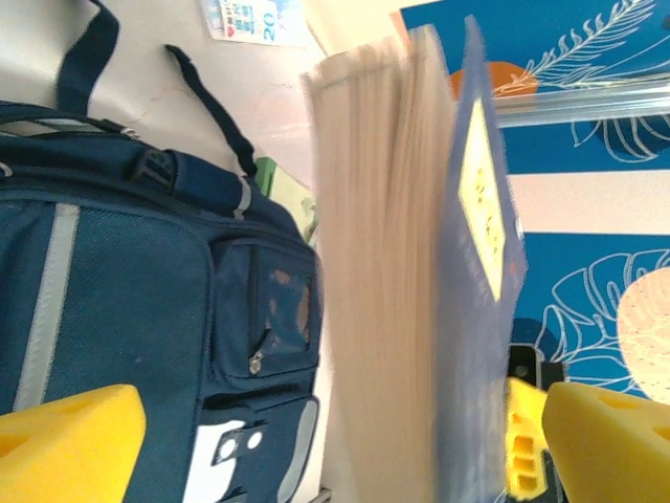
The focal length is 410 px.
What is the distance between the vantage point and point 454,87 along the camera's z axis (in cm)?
74.6

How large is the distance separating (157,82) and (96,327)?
0.235m

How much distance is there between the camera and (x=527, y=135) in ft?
2.540

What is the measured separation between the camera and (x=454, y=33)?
2.059 feet

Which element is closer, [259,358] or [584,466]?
[584,466]

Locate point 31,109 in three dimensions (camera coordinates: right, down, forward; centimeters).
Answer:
(-17.2, -7.9, 23.0)

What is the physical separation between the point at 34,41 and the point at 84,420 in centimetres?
29.5

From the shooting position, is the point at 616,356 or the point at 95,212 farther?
the point at 616,356

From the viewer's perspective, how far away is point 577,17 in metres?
0.569

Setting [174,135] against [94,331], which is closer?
[94,331]

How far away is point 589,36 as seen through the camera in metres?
0.600

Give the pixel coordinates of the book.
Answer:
(476, 262)

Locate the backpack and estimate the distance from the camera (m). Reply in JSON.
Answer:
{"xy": [126, 272], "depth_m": 0.233}

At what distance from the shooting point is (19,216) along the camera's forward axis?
0.602 ft

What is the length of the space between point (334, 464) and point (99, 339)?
2.113 feet

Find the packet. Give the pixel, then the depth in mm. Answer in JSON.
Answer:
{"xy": [251, 19], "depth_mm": 475}

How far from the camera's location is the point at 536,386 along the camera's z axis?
299 millimetres

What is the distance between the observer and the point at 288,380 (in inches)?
14.89

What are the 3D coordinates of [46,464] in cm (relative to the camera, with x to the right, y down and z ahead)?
(-4.6, 3.4, 6.5)

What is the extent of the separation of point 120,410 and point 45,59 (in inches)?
11.31
